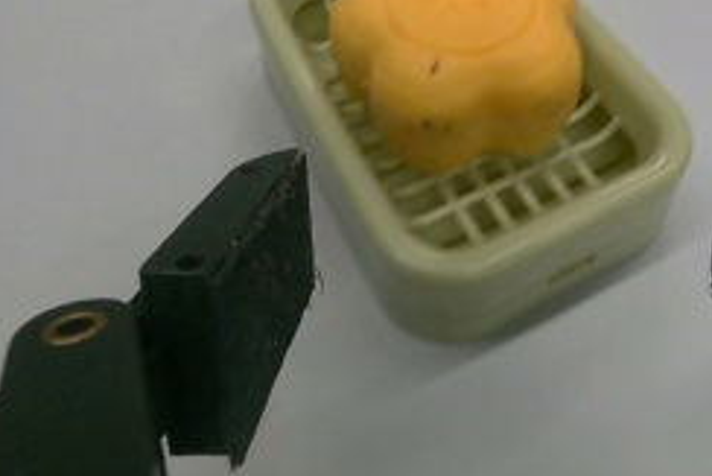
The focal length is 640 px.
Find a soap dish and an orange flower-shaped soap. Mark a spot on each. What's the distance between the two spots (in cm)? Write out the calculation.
Soap dish: at (485, 275), depth ≈ 13.4 cm
Orange flower-shaped soap: at (453, 27), depth ≈ 14.4 cm
Difference across the image ≈ 5.5 cm
Depth difference = 14.4 - 13.4 = 1.0 cm
Distance = √(difference across the image² + depth difference²) = √(5.5² + 1.0²) = 5.6 cm
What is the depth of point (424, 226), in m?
0.154
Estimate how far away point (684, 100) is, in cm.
20.2
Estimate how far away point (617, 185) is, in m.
0.145
